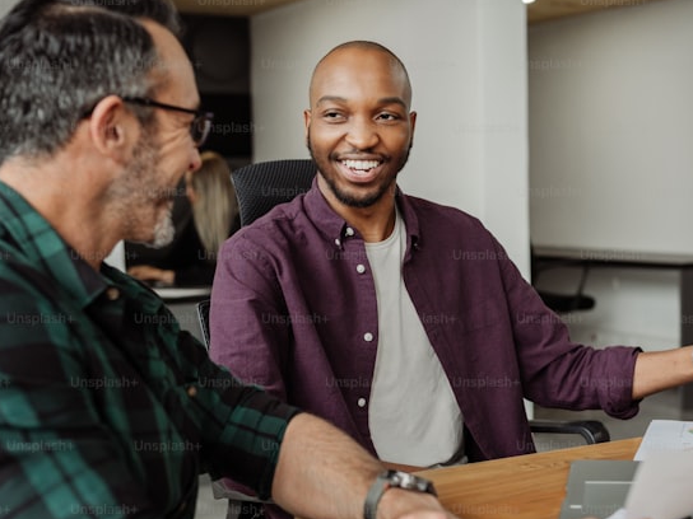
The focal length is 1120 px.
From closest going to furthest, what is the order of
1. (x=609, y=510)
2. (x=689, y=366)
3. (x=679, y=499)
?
1. (x=679, y=499)
2. (x=609, y=510)
3. (x=689, y=366)

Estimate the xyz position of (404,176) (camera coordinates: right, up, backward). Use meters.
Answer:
(0.30, 0.43, -5.72)

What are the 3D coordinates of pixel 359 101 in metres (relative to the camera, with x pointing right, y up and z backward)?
(0.03, 0.31, -2.18)

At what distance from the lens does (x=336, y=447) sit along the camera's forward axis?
1.46 m

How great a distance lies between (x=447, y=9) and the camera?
210 inches

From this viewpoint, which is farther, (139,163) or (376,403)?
(376,403)

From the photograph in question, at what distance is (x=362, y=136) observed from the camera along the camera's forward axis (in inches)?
85.1

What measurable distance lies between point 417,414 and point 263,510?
36 cm

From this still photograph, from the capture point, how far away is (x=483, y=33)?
5.15 m

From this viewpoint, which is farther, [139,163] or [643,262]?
[643,262]

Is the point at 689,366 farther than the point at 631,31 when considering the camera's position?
No

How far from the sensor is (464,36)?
5.23 metres

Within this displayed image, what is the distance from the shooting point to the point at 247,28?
7579 millimetres

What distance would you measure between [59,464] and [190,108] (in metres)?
0.44

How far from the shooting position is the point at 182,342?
1483mm

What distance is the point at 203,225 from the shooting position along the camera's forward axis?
5603 mm

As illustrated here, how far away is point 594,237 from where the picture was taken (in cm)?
733

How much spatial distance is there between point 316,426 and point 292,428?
33 millimetres

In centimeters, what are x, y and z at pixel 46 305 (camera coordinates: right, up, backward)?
(-28, -4, -107)

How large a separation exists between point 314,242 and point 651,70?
5.15 meters

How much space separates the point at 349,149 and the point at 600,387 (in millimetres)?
661

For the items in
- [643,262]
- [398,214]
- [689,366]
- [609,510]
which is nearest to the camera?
[609,510]

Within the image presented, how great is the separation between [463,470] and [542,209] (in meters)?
6.36
